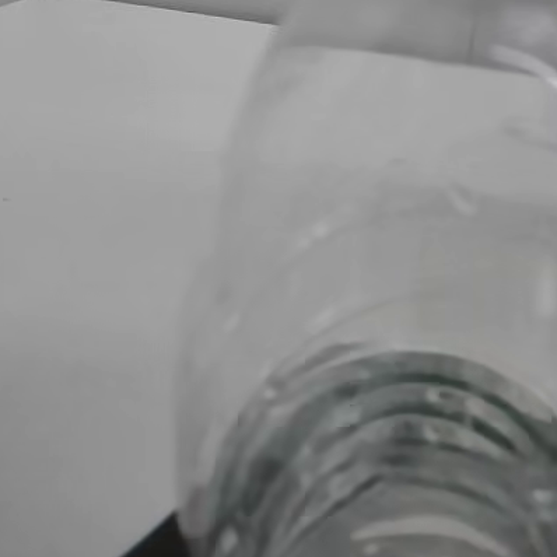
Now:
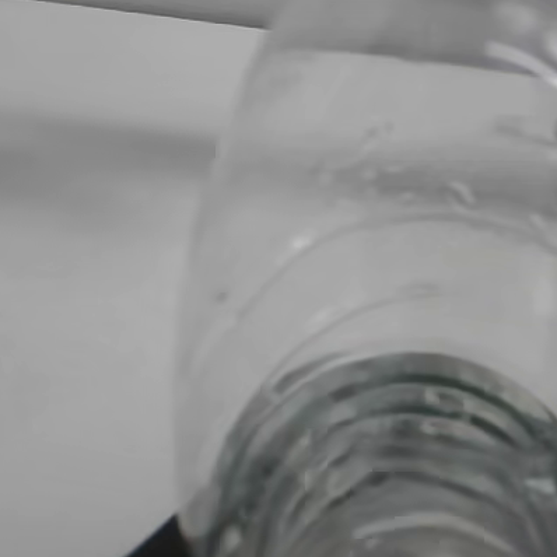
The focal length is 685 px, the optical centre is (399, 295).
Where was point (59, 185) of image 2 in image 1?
[110, 181]
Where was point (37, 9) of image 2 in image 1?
[91, 8]
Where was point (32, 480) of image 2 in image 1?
[78, 472]
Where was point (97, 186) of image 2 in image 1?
[146, 184]
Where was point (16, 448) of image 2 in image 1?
[63, 439]
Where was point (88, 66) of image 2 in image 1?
[140, 66]
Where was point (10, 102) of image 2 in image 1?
[64, 99]
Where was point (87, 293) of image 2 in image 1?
[135, 288]
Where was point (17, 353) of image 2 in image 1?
[66, 345]
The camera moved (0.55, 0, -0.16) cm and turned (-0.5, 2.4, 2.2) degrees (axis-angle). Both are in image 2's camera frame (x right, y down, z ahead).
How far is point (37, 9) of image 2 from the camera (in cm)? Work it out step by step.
Same point in image 1: (91, 8)
Lens distortion: small
Corrected for the turn = (91, 8) rotated by (0.5, -2.4, -2.2) degrees = (43, 8)
Shift in x = 43 − 37 = 6 px, too small to triangulate
Depth by eye ≈ 47.4 cm
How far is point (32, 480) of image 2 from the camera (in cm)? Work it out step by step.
Same point in image 1: (78, 472)
Lens distortion: small
Corrected for the turn = (78, 472) rotated by (0.5, -2.4, -2.2) degrees = (50, 482)
Shift in x = 50 − 32 = 18 px
Pixels from centre = 50 − 399 = -349 px
Depth = (focal length × move right − pixels from centre × move ahead) ÷ shift = (685 × 0.55 − (-349) × (-0.16)) ÷ 18 = (376.75 − 55.84) ÷ 18 = 320.91 ÷ 18 = 17.8 cm
